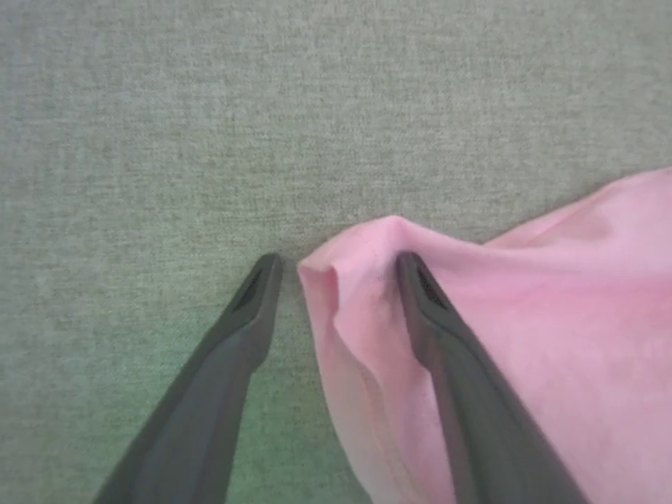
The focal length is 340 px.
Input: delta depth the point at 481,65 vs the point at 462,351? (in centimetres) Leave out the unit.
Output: 3.2
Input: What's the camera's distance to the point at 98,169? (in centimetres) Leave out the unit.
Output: 9.3
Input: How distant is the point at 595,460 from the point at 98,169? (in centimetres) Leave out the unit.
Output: 17.0
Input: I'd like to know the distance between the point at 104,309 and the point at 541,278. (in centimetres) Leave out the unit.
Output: 12.5
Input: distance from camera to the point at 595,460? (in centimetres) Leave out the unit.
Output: 10.3
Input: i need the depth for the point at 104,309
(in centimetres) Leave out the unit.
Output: 9.3
